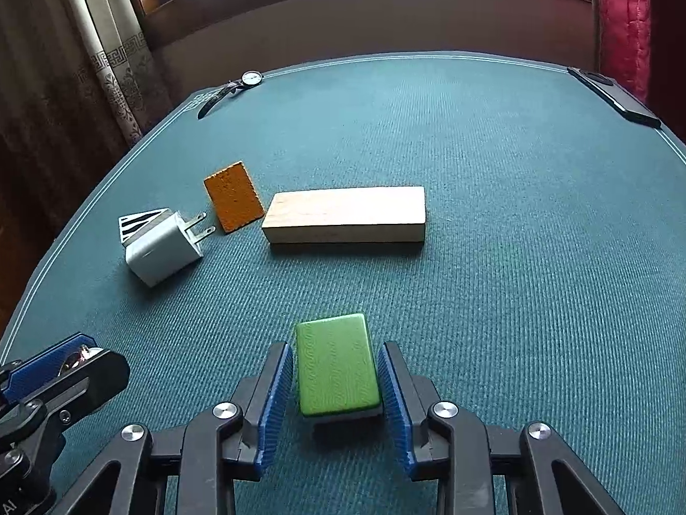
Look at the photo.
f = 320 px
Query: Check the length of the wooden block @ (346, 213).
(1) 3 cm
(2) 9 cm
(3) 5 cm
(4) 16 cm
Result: 2
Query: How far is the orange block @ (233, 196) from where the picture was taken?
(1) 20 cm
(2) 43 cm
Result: 1
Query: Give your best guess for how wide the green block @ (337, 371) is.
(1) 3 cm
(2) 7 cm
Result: 1
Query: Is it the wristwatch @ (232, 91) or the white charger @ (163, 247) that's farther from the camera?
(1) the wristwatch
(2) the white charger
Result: 1
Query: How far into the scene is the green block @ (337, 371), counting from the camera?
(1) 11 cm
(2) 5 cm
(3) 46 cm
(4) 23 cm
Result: 1
